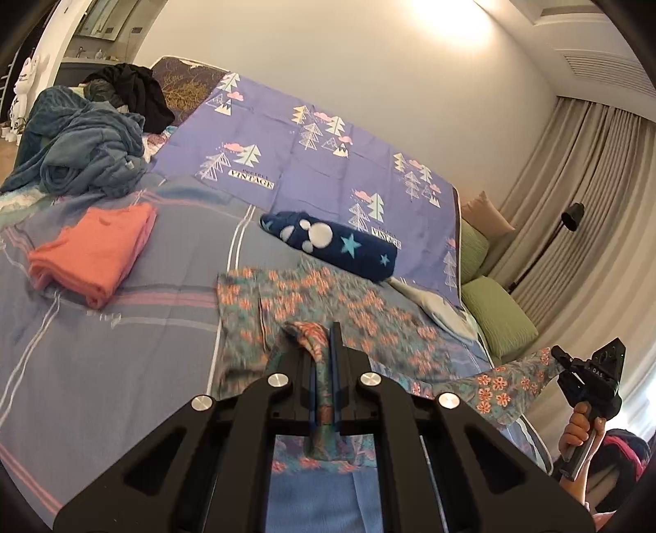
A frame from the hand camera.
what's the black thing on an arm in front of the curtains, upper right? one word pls Lamp
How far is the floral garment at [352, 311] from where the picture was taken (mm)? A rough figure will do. 443 millimeters.
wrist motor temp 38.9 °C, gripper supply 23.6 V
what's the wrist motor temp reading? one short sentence The wrist motor is at 38.9 °C.
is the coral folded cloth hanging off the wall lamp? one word No
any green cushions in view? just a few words Yes, near the curtains
